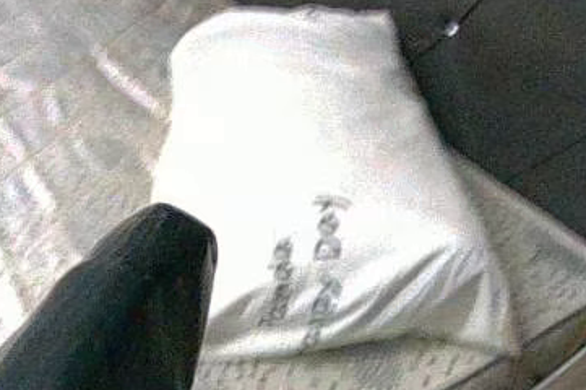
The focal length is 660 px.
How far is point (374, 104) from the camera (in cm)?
74.1
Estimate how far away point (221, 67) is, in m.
0.832
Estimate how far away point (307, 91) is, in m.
0.743
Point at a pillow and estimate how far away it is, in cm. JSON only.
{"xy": [338, 212], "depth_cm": 61.7}
